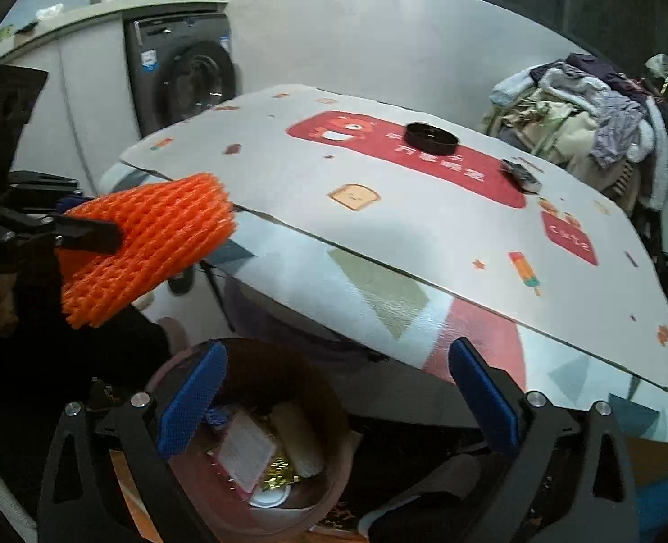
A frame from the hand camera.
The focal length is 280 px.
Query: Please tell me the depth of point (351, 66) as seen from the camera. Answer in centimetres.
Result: 99.4 centimetres
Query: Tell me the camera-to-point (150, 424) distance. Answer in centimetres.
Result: 6.0 centimetres
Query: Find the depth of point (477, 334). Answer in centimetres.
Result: 17.6 centimetres
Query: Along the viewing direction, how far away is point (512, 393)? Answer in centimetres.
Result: 6.7 centimetres
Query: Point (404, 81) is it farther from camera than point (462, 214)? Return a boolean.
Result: true
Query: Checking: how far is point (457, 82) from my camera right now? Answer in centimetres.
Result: 91.4 centimetres
